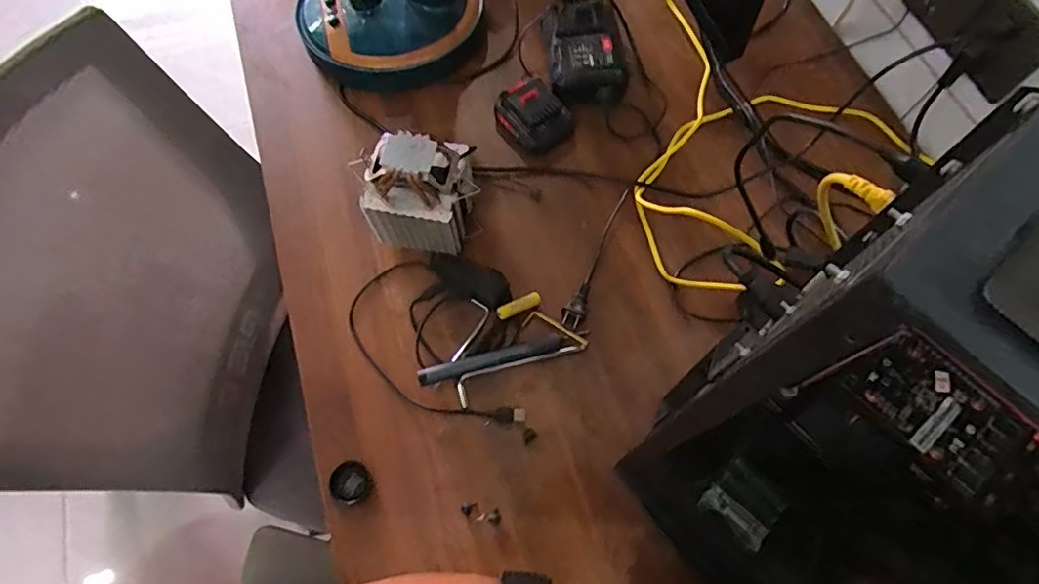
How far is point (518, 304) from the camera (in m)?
0.58
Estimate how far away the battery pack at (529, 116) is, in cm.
67.6
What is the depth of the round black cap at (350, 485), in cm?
53.2
